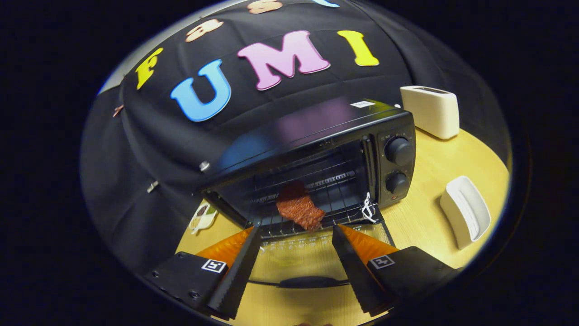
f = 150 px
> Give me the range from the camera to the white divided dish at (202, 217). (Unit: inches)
About 16.9 in from the camera.
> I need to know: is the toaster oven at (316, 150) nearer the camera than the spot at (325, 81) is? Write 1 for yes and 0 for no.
1
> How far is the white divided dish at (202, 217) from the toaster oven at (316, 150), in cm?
About 49.9 cm.
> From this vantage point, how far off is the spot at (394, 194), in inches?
7.3 in or so.
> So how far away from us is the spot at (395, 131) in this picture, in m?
Roughly 0.131 m.
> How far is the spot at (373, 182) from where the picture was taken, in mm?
It's roughly 182 mm from the lens.
